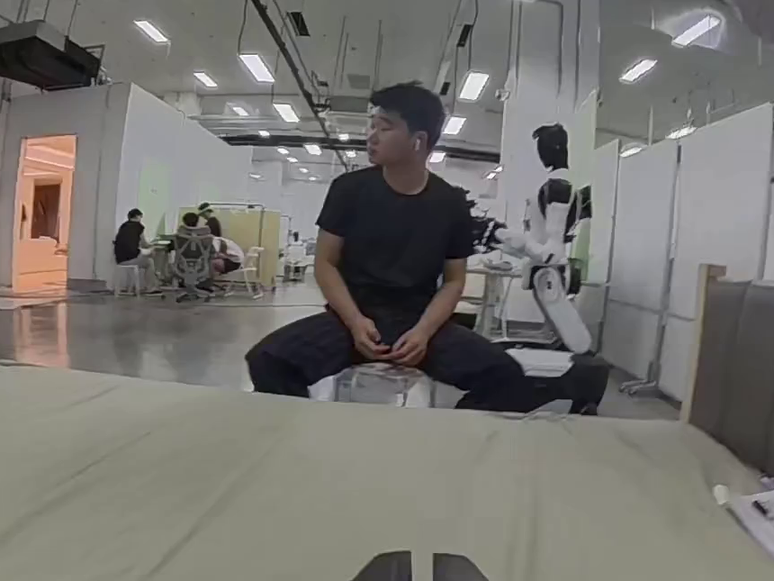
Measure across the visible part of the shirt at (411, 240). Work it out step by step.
Physical size ≈ 40.6 cm
Endpoints: (343, 240), (472, 240)
Apparent size = 472 - 343 = 129 px
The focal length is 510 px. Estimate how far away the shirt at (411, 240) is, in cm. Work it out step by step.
Depth = focal length * physical size / apparent size = 510 * 40.6 / 129 = 160.5 cm
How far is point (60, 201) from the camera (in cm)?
593.9
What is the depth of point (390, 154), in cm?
142.0
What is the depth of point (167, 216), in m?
6.857
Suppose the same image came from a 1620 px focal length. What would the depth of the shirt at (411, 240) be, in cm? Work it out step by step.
Depth = focal length * physical size / apparent size = 1620 * 40.6 / 129 = 509.9 cm
